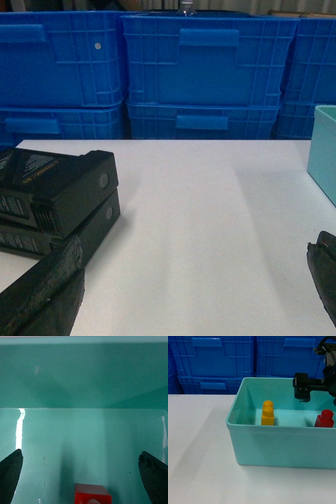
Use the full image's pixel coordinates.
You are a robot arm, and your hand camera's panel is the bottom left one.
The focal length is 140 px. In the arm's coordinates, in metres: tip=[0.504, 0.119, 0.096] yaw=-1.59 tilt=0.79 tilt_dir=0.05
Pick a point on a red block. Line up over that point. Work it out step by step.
Red block: at (92, 494)
Going straight down, the gripper lands at: (79, 457)
Error right in the image: about 0.011 m
Error up in the image: about -0.031 m
Image right, in the arm's axes = (cos(yaw), sin(yaw)) = (cos(-1.59), sin(-1.59)) = (-0.019, -1.000)
Image up, in the arm's axes = (-sin(yaw), cos(yaw)) = (1.000, -0.019)
Move = error right * image right + error up * image up = 0.011 * (-0.019, -1.000) + (-0.031) * (1.000, -0.019) = (-0.031, -0.010) m
New position = tip + move = (0.504, 0.119) + (-0.031, -0.010) = (0.473, 0.109) m
Length of the move = sqrt((-0.031)^2 + (-0.010)^2) = 0.033 m
Already lined up (within 0.02 m)? 0.033 >= 0.02, so no
